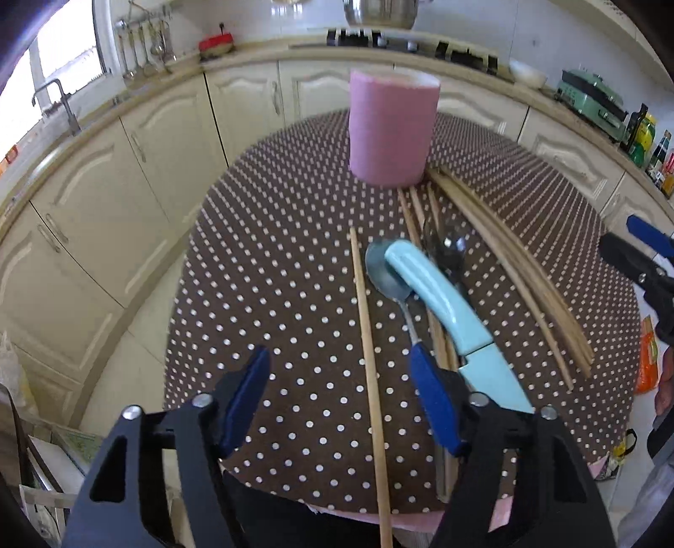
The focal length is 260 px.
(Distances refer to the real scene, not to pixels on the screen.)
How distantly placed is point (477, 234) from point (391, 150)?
0.108 metres

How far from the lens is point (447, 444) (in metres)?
0.066

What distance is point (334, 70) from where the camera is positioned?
0.603m

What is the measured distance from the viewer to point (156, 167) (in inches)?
30.01

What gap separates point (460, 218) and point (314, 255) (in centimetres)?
13.9

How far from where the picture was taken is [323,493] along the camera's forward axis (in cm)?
10.3

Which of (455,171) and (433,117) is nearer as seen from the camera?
(433,117)

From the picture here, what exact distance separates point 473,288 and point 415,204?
9.5 centimetres

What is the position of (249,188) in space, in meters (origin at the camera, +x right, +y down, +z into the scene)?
(-0.091, -0.095, 0.243)

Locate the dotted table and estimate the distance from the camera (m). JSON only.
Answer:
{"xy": [270, 261], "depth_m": 0.189}

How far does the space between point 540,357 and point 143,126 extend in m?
1.158

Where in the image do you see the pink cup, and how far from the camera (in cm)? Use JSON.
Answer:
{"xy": [392, 127], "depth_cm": 18.8}

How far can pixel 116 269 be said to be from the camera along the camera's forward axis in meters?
0.746

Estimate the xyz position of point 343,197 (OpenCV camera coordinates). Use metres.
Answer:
(0.005, -0.076, 0.231)

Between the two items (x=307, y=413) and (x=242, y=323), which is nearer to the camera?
(x=307, y=413)

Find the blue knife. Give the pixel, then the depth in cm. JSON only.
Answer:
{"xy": [447, 312], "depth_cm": 13.9}

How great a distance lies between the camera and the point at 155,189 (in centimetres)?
80.3

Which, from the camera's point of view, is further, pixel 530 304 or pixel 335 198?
pixel 335 198

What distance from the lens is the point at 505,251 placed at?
7.57 inches

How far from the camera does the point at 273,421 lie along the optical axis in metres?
0.127
